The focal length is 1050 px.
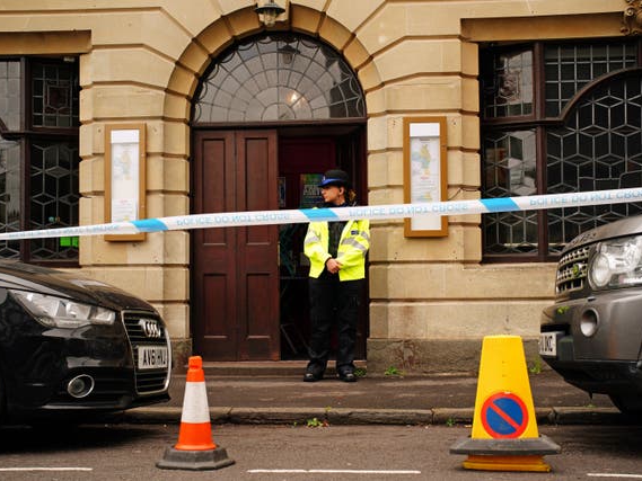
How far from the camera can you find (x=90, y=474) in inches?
227

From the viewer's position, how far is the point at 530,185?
11621mm

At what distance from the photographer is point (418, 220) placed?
36.6ft

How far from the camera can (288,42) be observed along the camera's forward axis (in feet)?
39.1

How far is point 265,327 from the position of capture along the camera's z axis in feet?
38.6

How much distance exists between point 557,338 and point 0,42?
26.2 ft

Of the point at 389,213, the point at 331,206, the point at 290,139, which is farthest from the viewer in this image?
the point at 290,139

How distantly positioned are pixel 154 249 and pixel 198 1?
2800 mm

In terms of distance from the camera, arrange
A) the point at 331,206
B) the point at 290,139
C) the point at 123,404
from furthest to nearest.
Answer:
the point at 290,139, the point at 331,206, the point at 123,404

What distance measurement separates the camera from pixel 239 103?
11884 millimetres

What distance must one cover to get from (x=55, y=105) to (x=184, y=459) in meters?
7.20

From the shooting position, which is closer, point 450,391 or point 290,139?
point 450,391

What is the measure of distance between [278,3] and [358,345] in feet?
12.9

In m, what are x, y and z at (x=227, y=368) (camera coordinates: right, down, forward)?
(-1.00, 1.38, 11.17)

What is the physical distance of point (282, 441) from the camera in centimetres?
722

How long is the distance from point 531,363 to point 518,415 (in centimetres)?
537

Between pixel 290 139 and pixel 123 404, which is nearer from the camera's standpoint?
pixel 123 404

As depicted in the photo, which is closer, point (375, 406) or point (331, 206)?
point (375, 406)

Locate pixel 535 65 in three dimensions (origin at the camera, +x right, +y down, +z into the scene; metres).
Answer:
(2.38, -1.94, 11.61)

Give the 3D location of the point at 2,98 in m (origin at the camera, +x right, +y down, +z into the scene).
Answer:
(-3.68, -1.64, 12.06)

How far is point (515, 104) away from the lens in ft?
38.4

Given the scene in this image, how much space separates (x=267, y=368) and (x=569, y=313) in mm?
5233

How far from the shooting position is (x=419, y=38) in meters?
11.4
